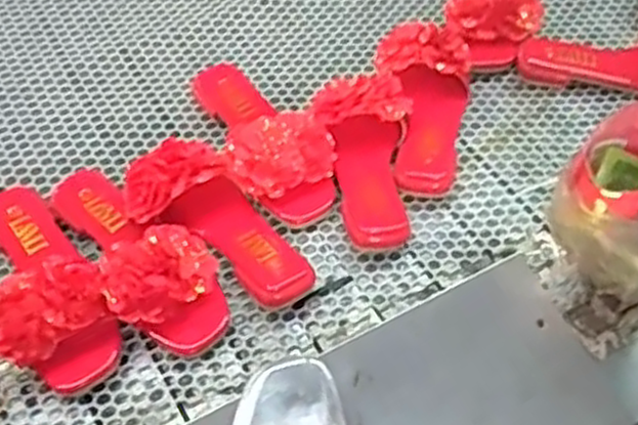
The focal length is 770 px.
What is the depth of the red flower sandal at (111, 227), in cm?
71.7
